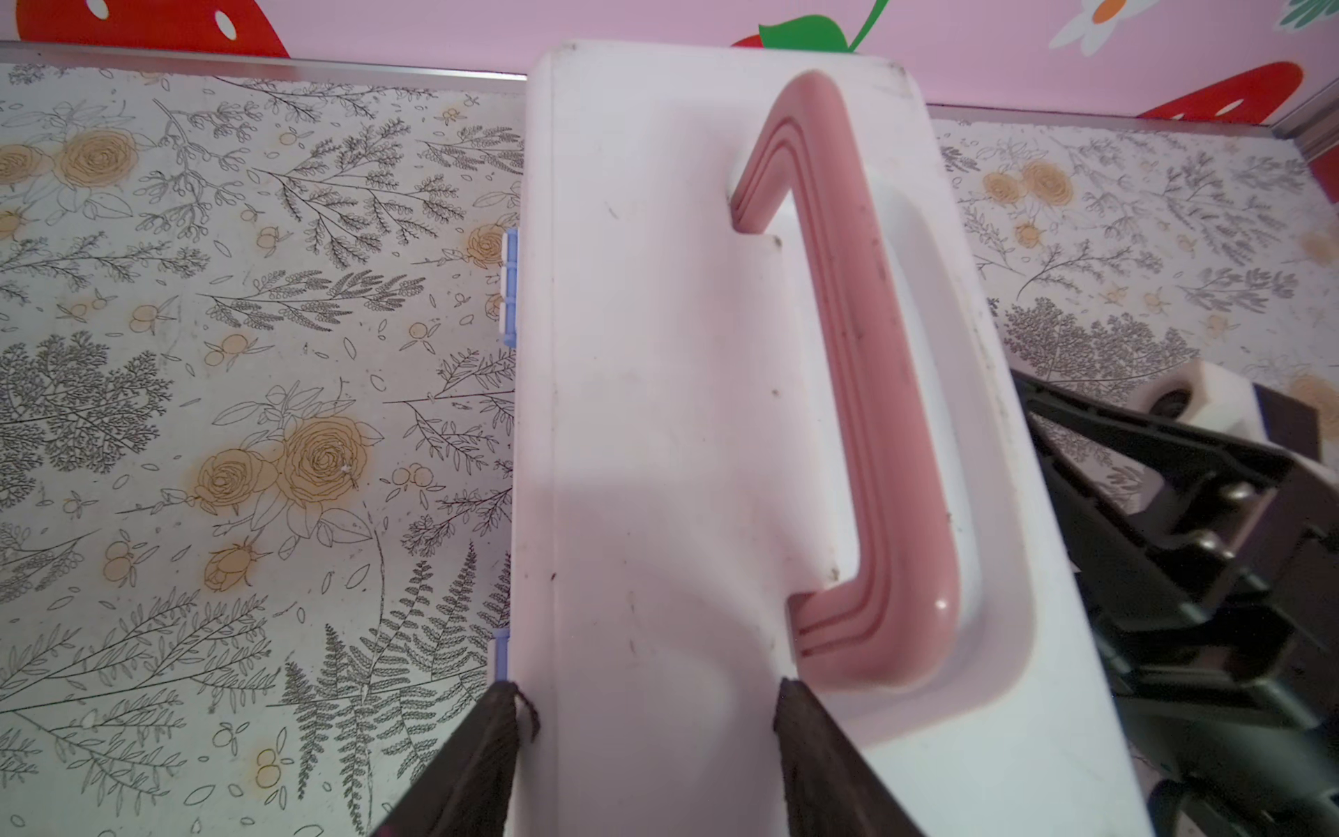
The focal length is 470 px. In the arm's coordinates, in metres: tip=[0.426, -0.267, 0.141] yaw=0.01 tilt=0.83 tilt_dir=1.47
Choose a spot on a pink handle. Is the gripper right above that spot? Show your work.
Pink handle: at (872, 629)
Spot straight below the gripper: (646, 709)
Gap right in the image ≈ 0.033 m
Gap up in the image ≈ 0.015 m
Image right, in the arm's axes = (cos(yaw), sin(yaw)) = (cos(0.01), sin(0.01)) = (1.000, 0.010)
Image up, in the arm's axes = (-sin(yaw), cos(yaw)) = (-0.010, 1.000)
Move = gap right * image right + gap up * image up = 0.033 * (1.000, 0.010) + 0.015 * (-0.010, 1.000) = (0.033, 0.015) m
Goal = tip + move = (0.426, -0.267) + (0.033, 0.015) = (0.459, -0.252) m
Distance to move = sqrt(0.033^2 + 0.015^2) = 0.036 m
Lined up (within 0.02 m)? 0.036 >= 0.02, so no
